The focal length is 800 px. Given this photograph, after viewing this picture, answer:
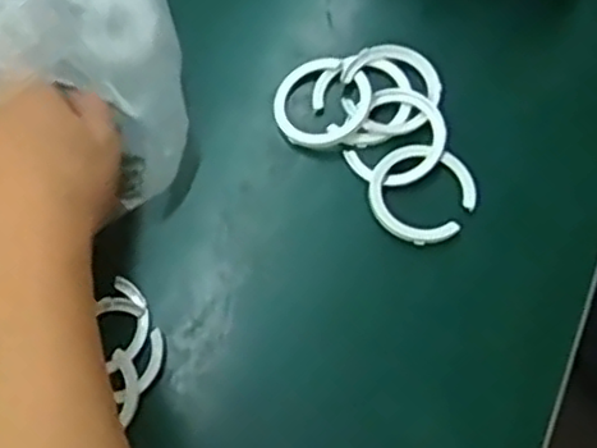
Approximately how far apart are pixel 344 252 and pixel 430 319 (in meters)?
0.052

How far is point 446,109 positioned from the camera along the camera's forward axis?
0.419 meters

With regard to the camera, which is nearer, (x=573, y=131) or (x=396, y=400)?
(x=396, y=400)

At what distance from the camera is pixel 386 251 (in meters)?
0.402

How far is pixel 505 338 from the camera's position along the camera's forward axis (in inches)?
15.26

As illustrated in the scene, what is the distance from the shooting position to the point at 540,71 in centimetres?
44.0

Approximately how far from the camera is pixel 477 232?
40.4cm

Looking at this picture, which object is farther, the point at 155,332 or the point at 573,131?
the point at 573,131

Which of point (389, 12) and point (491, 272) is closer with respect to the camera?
point (491, 272)

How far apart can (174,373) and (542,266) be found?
0.186m

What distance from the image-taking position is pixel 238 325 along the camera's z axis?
0.397 metres

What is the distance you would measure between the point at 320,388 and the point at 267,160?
0.123m

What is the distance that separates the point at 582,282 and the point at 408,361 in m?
0.094

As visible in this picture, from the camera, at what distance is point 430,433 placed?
0.379 metres

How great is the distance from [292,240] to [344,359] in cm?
6.5

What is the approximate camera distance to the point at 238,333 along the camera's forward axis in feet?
1.298

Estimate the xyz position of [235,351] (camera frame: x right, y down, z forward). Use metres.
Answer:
(-0.031, 0.062, 0.393)

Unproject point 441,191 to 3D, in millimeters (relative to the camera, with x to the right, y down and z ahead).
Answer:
(71, -16, 409)

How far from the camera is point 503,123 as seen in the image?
430mm

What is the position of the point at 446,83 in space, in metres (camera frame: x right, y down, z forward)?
(0.076, -0.073, 0.424)

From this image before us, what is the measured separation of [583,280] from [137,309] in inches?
8.63
